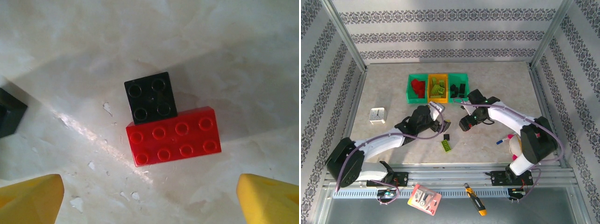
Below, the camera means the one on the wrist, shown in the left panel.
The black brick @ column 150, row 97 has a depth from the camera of one hundred twenty-six millimetres.
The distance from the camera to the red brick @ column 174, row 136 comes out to one hundred twenty-eight millimetres.
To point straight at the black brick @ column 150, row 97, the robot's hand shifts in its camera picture up.
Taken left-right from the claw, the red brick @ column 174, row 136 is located seventeen millimetres right.
